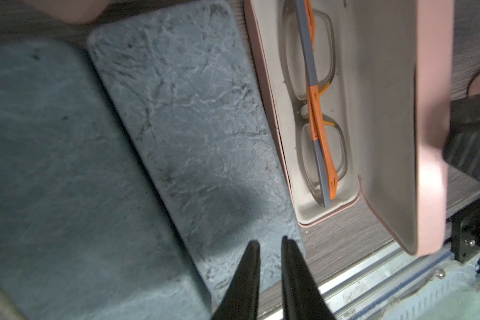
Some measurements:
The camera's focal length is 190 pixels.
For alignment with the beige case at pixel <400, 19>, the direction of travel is right.
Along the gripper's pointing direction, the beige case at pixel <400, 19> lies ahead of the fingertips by 0.03 m.
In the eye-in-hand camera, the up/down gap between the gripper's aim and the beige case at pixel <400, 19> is 0.10 m up.
